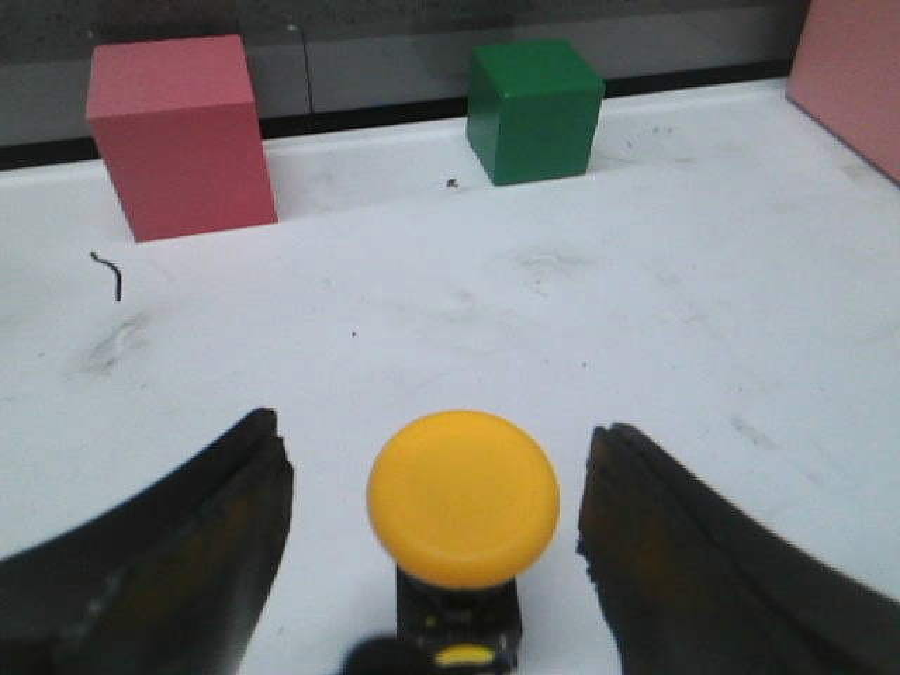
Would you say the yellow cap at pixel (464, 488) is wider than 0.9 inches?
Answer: yep
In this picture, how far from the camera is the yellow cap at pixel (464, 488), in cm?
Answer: 12.9 centimeters
